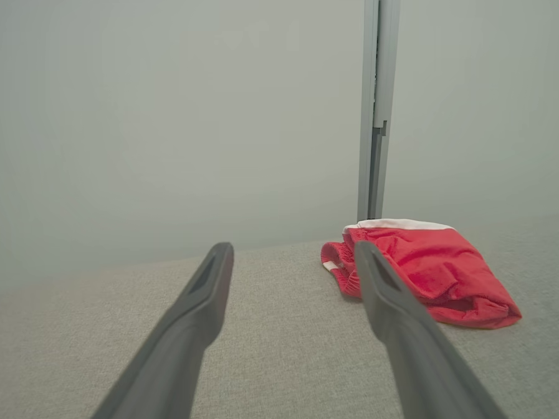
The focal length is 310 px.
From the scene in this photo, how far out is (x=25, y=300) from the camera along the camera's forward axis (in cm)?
38.8

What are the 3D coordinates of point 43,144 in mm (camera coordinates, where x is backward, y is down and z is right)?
(-584, -121, -437)

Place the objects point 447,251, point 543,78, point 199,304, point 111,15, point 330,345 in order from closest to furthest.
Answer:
point 199,304
point 330,345
point 447,251
point 111,15
point 543,78

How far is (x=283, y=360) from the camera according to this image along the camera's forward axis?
0.25 m

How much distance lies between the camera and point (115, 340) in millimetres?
290

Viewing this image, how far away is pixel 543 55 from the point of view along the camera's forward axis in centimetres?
63.7

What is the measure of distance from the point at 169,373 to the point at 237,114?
0.60 meters

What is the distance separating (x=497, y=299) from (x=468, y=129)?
0.58 metres

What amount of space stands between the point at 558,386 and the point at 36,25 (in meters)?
0.81

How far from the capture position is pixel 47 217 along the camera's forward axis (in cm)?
63.9

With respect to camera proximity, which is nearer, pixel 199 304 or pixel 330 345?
pixel 199 304

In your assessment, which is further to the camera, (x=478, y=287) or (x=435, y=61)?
(x=435, y=61)

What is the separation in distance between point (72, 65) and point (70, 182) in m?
0.22

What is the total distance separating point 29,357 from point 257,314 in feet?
0.69

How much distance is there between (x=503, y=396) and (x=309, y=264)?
229 millimetres

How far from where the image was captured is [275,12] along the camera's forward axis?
0.56 meters

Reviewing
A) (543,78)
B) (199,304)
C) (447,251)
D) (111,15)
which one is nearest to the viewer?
(199,304)

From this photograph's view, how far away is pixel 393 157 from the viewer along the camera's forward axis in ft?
2.31

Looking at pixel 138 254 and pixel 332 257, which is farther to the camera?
pixel 138 254

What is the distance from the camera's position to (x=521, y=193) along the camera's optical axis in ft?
2.53

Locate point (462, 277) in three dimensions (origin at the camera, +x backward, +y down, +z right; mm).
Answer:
(-264, 62, 163)

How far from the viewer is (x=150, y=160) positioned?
62.9 cm

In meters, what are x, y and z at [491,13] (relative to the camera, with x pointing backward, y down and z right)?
(-0.598, -0.412, 0.442)
